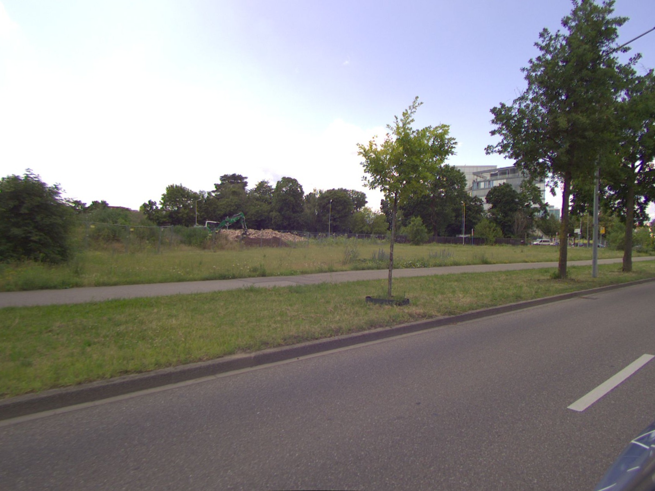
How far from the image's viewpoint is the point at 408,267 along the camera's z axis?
767 inches

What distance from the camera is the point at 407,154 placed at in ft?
29.5

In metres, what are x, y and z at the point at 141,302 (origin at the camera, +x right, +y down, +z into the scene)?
(-3.90, 1.14, 8.43)

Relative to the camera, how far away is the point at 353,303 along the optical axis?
8.82 m

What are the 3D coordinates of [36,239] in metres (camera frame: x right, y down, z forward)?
(-9.87, -0.20, 13.53)

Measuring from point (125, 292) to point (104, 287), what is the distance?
4.00 feet

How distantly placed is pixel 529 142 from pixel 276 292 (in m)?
10.3

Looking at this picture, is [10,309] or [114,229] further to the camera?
[114,229]

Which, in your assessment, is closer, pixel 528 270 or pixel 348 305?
pixel 348 305

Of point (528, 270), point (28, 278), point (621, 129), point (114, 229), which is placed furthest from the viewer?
point (114, 229)

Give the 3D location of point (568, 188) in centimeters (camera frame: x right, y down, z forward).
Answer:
(1060, -242, 1812)

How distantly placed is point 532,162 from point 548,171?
0.68 metres

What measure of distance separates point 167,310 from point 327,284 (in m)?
5.51

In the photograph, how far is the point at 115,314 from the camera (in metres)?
7.21

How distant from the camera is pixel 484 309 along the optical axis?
28.7ft

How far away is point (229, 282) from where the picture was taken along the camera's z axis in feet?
40.9

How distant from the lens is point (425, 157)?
8.60 meters

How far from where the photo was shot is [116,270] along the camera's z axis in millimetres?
13435

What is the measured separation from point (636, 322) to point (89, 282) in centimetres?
1285

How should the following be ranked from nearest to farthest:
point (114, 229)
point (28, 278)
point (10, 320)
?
point (10, 320) < point (28, 278) < point (114, 229)

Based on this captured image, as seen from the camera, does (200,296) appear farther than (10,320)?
Yes

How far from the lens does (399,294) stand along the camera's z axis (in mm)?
10179

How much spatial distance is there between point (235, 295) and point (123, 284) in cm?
404
